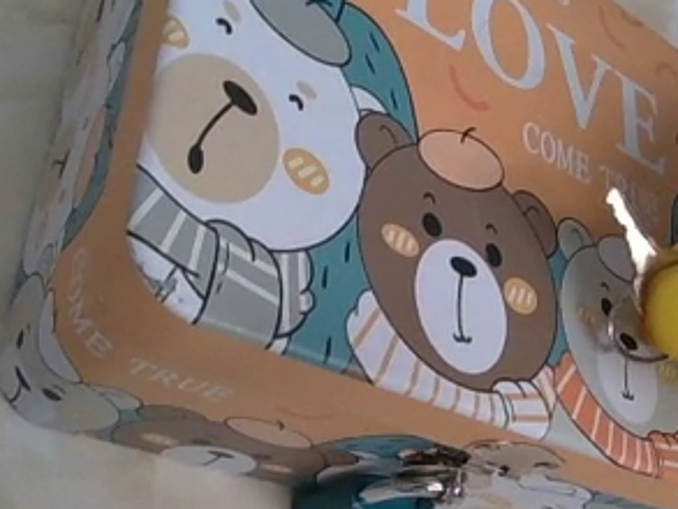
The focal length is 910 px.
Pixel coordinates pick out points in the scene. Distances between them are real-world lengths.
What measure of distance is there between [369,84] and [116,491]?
0.098m

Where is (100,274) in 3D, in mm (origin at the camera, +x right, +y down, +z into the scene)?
(-35, 3, 135)

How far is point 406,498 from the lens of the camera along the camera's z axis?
0.190 meters

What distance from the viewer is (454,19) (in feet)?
0.648

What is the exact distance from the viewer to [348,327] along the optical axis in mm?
148

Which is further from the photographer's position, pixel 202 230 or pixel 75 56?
pixel 75 56

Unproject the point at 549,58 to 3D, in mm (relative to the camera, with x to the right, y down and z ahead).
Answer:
(49, -45, 214)

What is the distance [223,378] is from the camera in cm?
14.6

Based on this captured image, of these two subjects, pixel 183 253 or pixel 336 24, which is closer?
pixel 183 253

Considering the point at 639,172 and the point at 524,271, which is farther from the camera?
the point at 639,172

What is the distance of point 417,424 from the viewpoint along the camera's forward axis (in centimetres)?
15.9

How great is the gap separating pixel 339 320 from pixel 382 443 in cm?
3.7

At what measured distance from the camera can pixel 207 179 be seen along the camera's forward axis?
14.3 centimetres

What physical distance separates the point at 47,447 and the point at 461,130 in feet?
0.348

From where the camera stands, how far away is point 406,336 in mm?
155

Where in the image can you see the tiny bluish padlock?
[373, 498]

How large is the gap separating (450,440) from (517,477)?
29 mm

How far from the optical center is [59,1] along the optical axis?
0.231 metres
